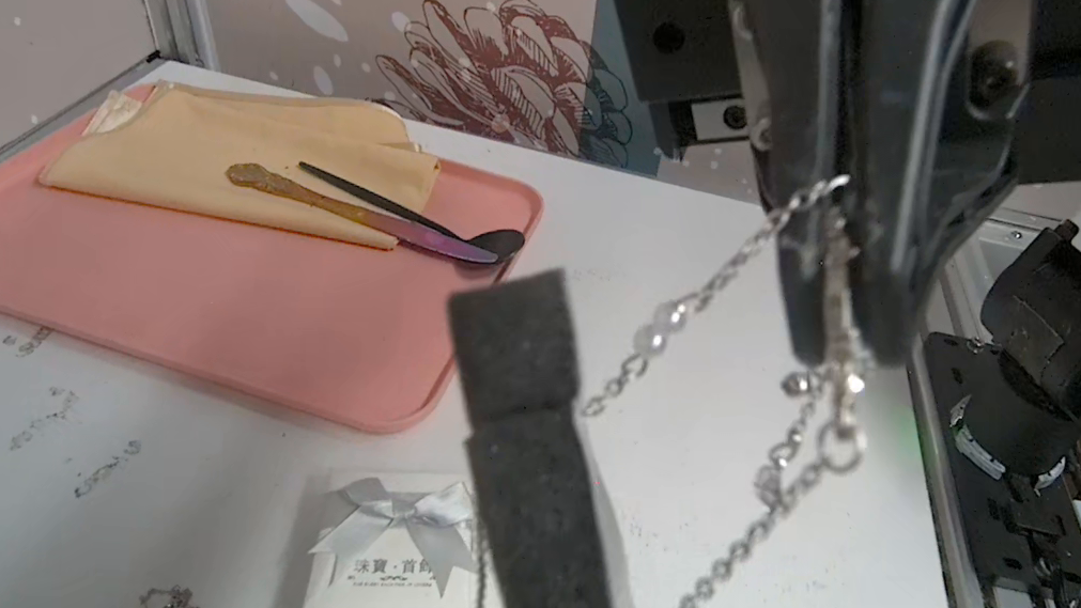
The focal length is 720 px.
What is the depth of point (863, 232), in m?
0.08
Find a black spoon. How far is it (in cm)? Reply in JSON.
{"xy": [505, 240], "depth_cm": 55.8}
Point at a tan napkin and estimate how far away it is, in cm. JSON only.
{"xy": [155, 156], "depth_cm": 57.0}
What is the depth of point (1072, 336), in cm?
38.7
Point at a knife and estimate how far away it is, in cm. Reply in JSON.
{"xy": [248, 174], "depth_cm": 57.5}
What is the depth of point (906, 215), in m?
0.08
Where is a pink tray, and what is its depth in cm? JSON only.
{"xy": [305, 321], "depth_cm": 48.1}
